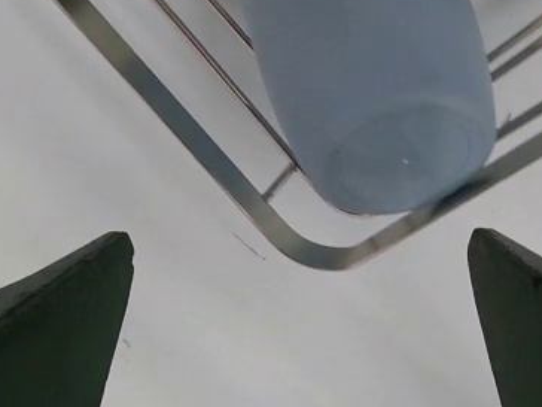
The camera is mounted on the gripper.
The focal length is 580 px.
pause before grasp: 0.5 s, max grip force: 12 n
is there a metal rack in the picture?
yes, there's a metal rack in view.
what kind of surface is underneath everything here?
a plain white surface
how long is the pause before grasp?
the pause before grasp is 0.5 s.
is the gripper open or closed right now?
the gripper is open.
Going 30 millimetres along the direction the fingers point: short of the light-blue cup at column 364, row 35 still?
yes
